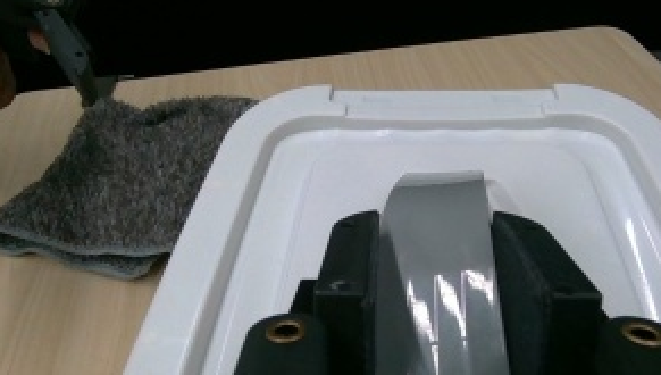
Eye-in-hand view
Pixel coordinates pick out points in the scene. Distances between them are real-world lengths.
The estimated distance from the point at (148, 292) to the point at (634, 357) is 291 millimeters.
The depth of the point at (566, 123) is 186 millimeters.
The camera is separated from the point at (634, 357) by 60 millimeters.
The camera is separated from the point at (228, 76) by 475 millimeters.
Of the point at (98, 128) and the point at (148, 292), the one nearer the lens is the point at (148, 292).
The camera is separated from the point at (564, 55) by 463 millimeters.
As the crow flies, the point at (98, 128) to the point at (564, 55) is 410 millimeters.
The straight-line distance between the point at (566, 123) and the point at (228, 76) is 351 millimeters.
